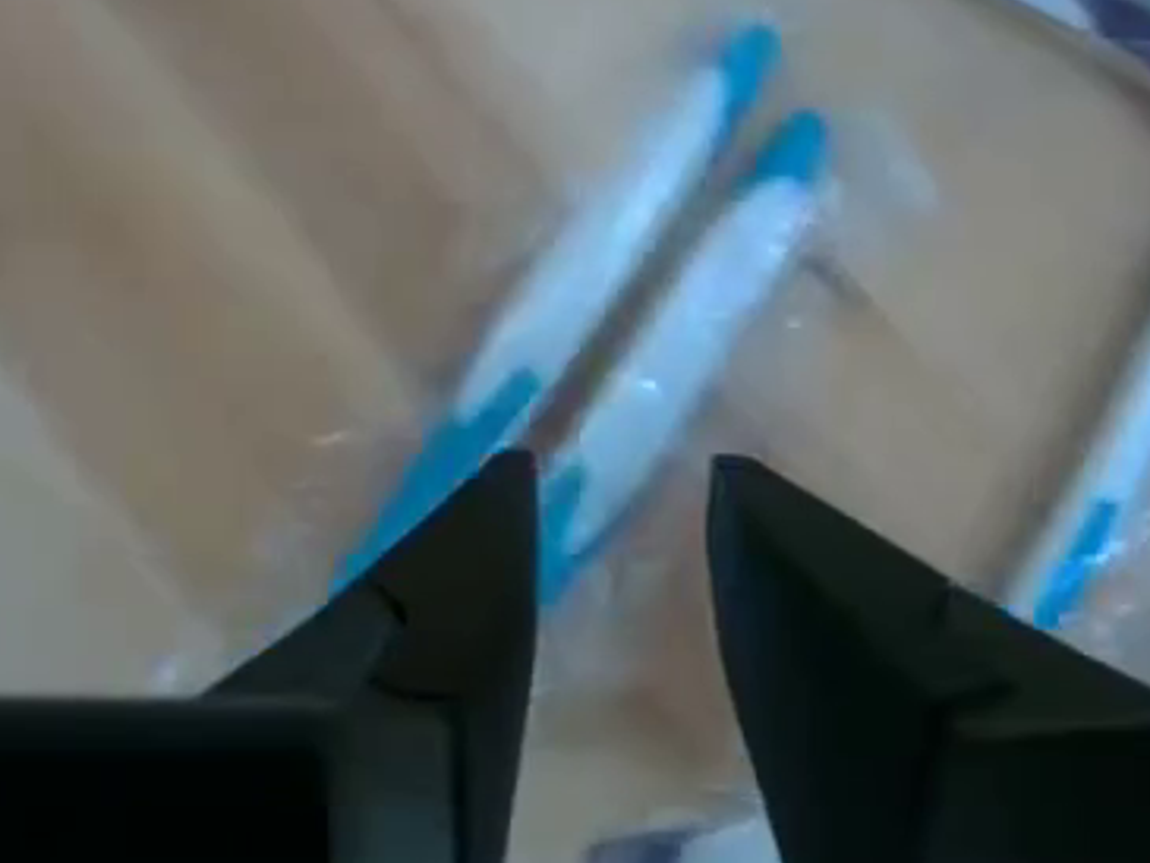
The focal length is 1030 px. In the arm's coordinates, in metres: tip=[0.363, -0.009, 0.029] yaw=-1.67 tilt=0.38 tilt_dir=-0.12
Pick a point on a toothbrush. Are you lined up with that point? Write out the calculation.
Toothbrush: at (552, 313)
Where the gripper would land: (598, 452)
Offset right in the image ≈ -0.007 m
Offset up in the image ≈ 0.019 m
Image right, in the arm's axes = (cos(yaw), sin(yaw)) = (cos(-1.67), sin(-1.67)) = (-0.099, -0.995)
Image up, in the arm's axes = (-sin(yaw), cos(yaw)) = (0.995, -0.099)
Move = offset right · image right + offset up · image up = -0.007 · (-0.099, -0.995) + 0.019 · (0.995, -0.099) = (0.020, 0.005) m
New position = tip + move = (0.363, -0.009) + (0.020, 0.005) = (0.383, -0.004) m
Distance to move = √(0.020² + 0.005²) = 0.021 m
Lined up (within 0.02 m)? 0.021 ≥ 0.02, so no
